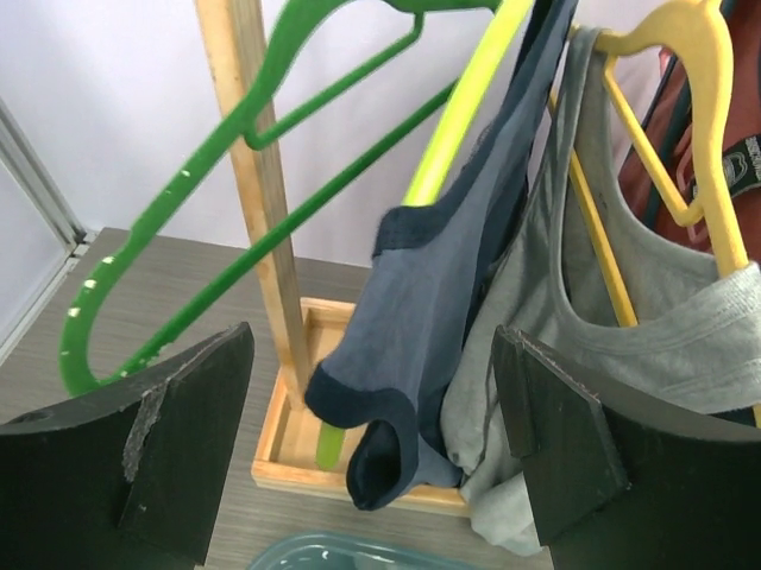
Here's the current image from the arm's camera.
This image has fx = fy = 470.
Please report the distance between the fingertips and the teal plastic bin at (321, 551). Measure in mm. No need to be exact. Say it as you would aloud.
three hundred sixty-nine millimetres

